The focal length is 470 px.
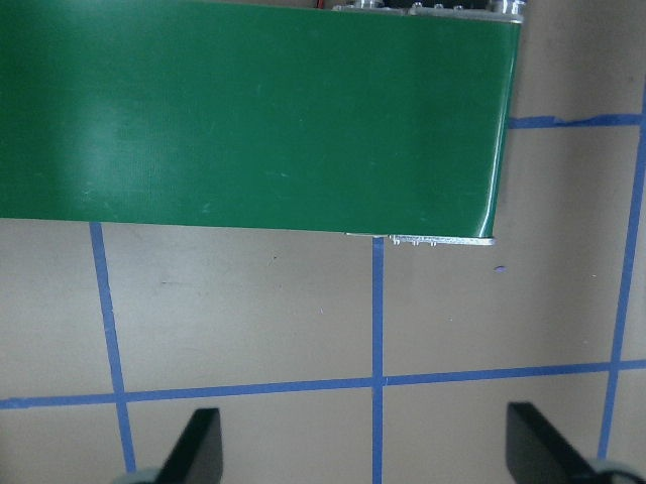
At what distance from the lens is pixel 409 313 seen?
1.464 ft

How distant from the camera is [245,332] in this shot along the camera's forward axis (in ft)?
1.441

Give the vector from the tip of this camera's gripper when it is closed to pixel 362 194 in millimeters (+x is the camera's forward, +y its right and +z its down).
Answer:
(183, 14, -93)

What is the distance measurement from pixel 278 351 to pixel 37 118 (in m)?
0.275

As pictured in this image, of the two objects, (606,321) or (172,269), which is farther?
(606,321)

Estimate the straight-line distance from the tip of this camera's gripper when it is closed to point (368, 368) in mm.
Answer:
307

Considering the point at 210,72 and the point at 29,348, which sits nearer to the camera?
the point at 210,72

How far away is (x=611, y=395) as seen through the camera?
0.486 meters

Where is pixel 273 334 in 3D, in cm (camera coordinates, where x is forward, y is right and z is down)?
(44.2, -5.3, 9.0)

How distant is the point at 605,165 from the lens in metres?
0.424

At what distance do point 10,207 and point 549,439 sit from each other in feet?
1.176

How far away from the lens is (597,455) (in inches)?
19.81

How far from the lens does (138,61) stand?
0.312 m

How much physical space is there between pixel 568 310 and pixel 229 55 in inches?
15.22

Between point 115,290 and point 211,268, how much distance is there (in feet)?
0.290

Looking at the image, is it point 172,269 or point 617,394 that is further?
point 617,394

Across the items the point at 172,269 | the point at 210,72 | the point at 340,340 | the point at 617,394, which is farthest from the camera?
the point at 617,394

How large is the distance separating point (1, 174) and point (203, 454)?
0.296 m

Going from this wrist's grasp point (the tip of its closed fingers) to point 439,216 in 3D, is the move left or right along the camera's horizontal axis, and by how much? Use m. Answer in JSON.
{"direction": "right", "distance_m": 0.072}

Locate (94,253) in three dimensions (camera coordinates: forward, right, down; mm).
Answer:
(410, -207, 13)

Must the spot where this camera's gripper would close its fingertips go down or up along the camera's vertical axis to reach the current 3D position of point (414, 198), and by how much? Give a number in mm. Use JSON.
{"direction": "up", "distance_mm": 90}

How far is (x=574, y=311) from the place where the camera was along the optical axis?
45.8cm

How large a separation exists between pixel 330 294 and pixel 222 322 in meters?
0.104

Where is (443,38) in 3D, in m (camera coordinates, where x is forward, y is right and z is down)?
(0.320, 0.079, -0.138)

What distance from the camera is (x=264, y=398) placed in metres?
0.458

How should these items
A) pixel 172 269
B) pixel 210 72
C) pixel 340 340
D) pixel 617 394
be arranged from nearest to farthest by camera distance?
pixel 210 72 < pixel 172 269 < pixel 340 340 < pixel 617 394

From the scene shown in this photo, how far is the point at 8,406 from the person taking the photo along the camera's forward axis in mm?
440
